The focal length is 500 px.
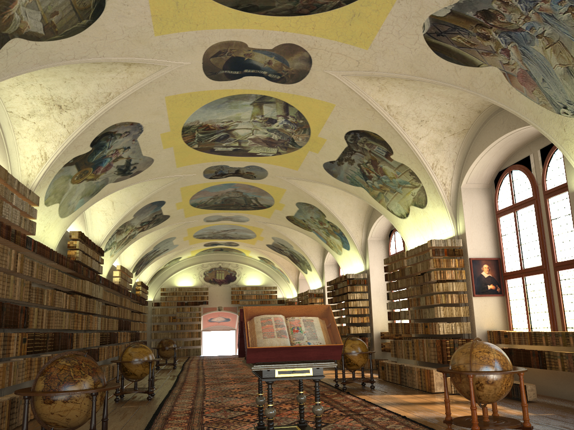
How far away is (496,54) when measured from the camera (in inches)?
348

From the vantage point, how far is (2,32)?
7.47 metres

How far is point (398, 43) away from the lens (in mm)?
9691

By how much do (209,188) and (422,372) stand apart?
11.6 meters

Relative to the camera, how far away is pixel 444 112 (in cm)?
1208

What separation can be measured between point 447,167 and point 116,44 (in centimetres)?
863

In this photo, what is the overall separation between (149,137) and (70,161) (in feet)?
7.61

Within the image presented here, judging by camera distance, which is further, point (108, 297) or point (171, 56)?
point (108, 297)

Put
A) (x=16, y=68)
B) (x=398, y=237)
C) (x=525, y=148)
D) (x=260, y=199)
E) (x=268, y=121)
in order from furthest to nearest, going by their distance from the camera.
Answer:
1. (x=260, y=199)
2. (x=398, y=237)
3. (x=268, y=121)
4. (x=525, y=148)
5. (x=16, y=68)

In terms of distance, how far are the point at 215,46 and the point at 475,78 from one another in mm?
5241

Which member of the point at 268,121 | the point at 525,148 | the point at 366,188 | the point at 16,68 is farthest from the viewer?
the point at 366,188

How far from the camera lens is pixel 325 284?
28294mm

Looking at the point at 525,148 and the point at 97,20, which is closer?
the point at 97,20

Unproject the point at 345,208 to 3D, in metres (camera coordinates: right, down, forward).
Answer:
(2.36, -0.67, 20.26)

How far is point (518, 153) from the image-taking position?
1236 cm

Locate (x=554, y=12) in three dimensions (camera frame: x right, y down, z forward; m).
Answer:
(4.05, -3.22, 7.53)

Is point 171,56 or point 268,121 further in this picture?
point 268,121

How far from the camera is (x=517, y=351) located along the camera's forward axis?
1129 cm

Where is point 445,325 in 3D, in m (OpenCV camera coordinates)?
(3.98, 2.53, 12.46)

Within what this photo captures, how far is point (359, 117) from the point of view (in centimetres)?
1283

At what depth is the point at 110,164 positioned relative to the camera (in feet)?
46.5

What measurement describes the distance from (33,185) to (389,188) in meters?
9.91

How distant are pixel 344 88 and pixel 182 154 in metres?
6.40
